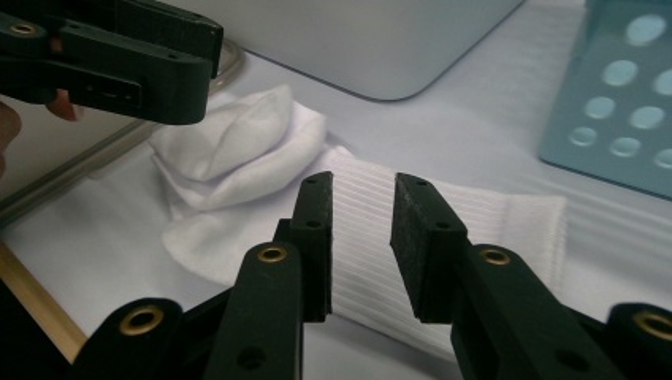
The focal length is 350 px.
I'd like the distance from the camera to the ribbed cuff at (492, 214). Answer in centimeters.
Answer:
about 15.2 centimeters
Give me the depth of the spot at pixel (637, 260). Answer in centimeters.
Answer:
about 13.1 centimeters
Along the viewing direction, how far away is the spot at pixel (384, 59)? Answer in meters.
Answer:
about 0.183 meters
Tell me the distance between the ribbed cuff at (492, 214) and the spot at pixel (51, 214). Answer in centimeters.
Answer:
about 23.0 centimeters
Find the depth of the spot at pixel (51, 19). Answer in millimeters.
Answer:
about 128 millimeters
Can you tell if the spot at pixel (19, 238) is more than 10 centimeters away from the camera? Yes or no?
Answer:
yes
